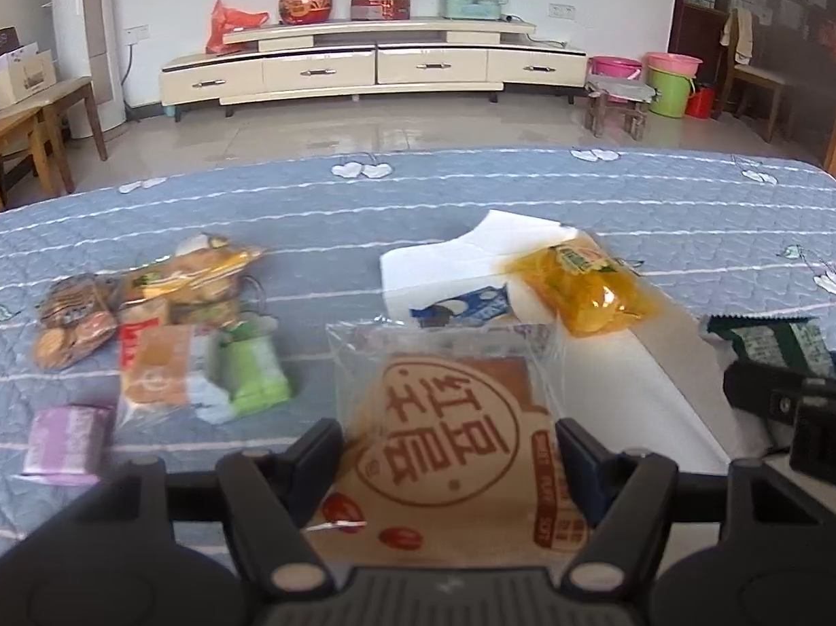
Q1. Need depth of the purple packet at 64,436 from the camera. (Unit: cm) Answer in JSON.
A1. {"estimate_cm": 22.4}

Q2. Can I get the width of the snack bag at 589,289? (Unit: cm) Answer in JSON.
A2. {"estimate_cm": 5.5}

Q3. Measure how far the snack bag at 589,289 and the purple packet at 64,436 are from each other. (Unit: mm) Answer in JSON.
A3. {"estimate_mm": 341}

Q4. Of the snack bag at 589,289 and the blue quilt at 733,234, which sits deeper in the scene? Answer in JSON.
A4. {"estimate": "blue quilt"}

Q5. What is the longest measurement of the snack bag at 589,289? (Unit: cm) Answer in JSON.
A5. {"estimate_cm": 7.9}

